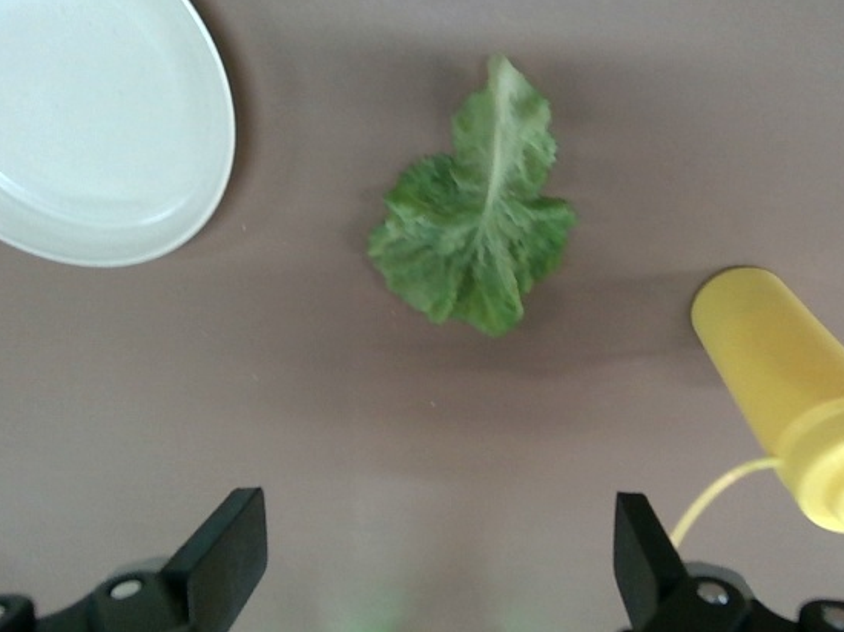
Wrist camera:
How far apart, point to point, are the lettuce leaf at pixel x=476, y=213 and the mustard bottle at pixel x=812, y=396 in m? 0.204
What's the z-distance of the lettuce leaf from the camera in m? 0.360
Tell me if the lettuce leaf would slide into a 0.08 metres opening without touching the sides. No.
How far does the camera sit from the mustard bottle in m? 0.279
